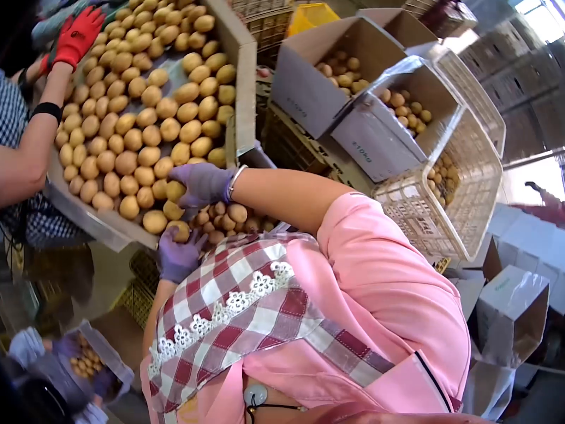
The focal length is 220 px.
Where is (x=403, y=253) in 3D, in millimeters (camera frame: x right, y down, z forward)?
(123, 43, 196)

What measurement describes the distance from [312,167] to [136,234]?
0.695 metres

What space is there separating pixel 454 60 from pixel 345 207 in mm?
1217

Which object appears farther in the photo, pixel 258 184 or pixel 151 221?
pixel 151 221

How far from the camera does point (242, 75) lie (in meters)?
0.382

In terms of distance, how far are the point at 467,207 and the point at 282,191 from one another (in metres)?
0.857

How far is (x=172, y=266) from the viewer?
0.358 meters

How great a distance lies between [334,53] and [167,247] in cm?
89.3

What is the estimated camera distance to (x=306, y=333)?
16.2 cm

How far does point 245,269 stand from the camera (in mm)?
232

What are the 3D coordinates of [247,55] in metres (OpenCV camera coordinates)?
(-0.080, -0.330, 0.374)

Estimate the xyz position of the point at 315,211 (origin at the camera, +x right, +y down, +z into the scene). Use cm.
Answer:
(4.5, -0.1, 29.3)

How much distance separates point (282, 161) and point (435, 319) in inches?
40.92

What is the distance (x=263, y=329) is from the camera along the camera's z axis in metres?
0.174

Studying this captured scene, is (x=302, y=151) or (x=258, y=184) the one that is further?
(x=302, y=151)

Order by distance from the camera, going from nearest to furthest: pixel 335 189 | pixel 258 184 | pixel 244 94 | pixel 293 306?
pixel 293 306 < pixel 335 189 < pixel 258 184 < pixel 244 94

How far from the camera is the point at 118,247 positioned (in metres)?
0.331

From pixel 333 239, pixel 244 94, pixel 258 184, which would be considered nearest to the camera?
pixel 333 239

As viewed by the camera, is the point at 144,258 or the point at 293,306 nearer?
the point at 293,306

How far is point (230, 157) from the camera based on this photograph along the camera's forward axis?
0.416 metres

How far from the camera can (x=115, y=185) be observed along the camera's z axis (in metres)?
0.380

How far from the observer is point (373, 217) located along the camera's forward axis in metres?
0.233

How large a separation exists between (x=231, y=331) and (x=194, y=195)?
0.239m
